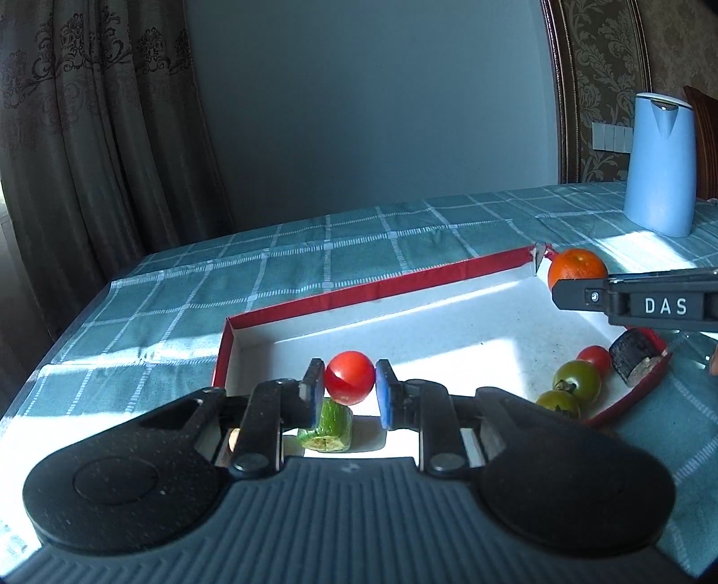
**Which is closest to the camera between the teal checked tablecloth at [359, 252] and the red tray at [373, 290]?**
the red tray

**How far from the camera would you say the red cherry tomato at [349, 376] is? (in cm)**
approximately 14 centimetres

**Which of point [285, 114] or the small red tomato at [595, 358] is the shorter distance from the camera?**
the small red tomato at [595, 358]

**If I'm looking through this camera, how far away is point [540, 196]? (in cm)**
approximately 55 centimetres

